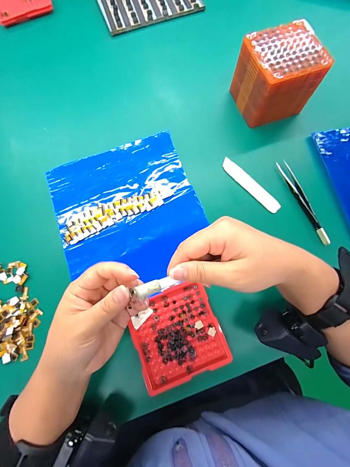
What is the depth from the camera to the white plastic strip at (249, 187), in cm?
31.8
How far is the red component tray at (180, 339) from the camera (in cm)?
26.7
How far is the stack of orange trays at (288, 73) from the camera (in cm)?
32.1
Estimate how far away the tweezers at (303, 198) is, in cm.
30.6
